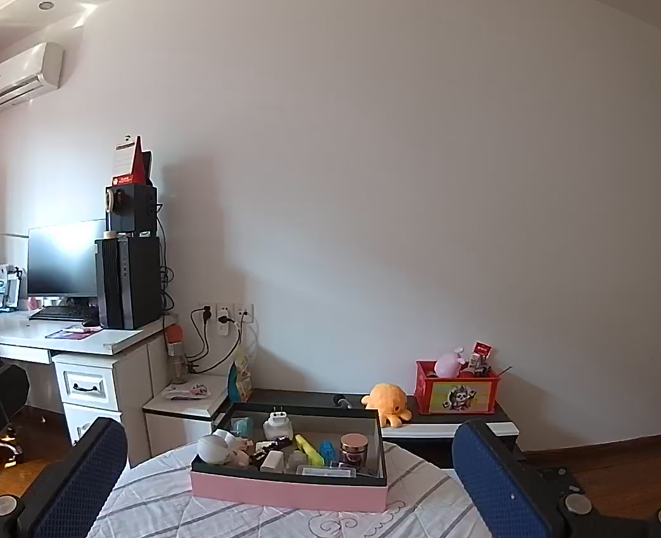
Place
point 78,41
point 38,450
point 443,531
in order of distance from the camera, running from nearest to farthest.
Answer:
point 443,531 → point 38,450 → point 78,41

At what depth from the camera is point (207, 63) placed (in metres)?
1.679

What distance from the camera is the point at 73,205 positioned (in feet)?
5.694

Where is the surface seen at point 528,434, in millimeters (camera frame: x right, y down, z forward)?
(1039, 803, 1685)

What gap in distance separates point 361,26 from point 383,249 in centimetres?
110.4

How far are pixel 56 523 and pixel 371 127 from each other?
1765 millimetres

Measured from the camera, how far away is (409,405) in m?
1.554

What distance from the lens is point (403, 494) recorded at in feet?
1.684

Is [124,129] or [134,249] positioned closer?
[134,249]

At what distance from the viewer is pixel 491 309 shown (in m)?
1.668

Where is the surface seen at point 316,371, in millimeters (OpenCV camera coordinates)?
(-61, 456, 1712)

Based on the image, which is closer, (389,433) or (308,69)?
(389,433)

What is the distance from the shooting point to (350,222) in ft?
5.518

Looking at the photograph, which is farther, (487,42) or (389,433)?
(487,42)

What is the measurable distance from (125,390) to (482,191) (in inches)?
66.93

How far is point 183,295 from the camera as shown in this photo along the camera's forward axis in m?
1.724

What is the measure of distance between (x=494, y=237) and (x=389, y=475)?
53.15 inches

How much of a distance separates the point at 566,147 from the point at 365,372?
4.905ft

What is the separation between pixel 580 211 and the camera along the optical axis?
1628 mm

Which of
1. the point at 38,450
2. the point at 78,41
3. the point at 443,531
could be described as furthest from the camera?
the point at 78,41

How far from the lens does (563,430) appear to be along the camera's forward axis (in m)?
1.674

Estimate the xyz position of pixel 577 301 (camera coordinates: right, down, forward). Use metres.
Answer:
(1.222, 0.125, 1.644)

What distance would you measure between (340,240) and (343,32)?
40.50 inches
